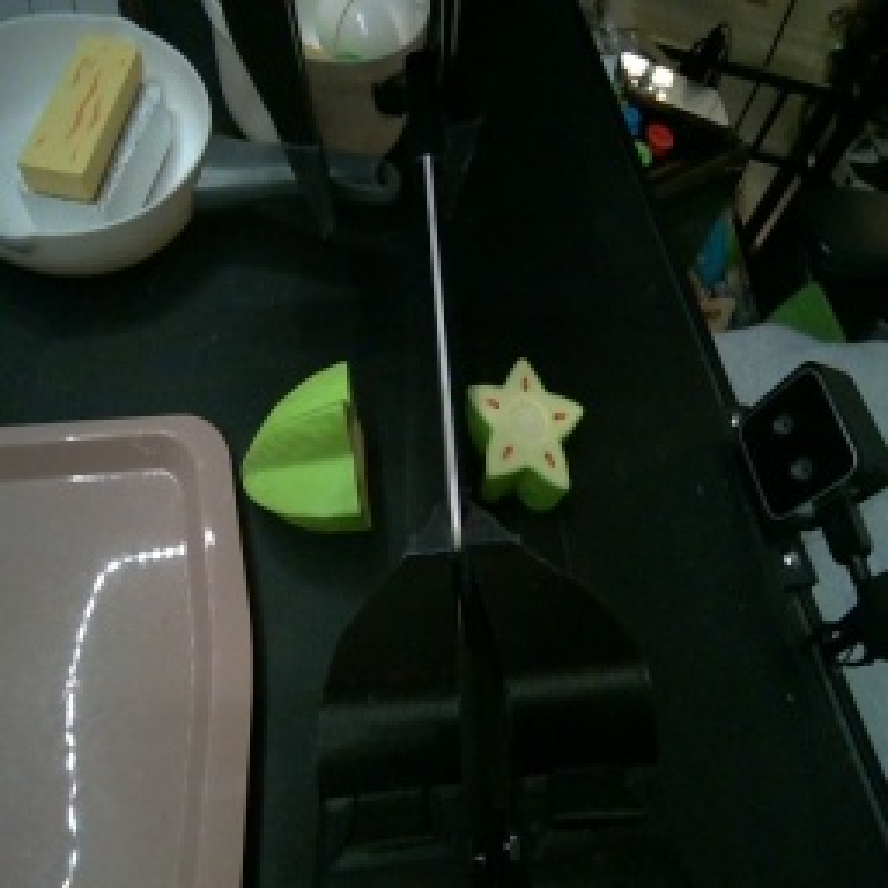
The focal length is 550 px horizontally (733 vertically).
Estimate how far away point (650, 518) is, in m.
0.25
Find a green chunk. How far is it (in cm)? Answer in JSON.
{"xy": [303, 463], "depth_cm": 19.2}
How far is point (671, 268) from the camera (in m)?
0.32
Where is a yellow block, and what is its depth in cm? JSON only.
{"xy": [71, 143], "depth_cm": 22.9}
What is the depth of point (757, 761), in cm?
21.7
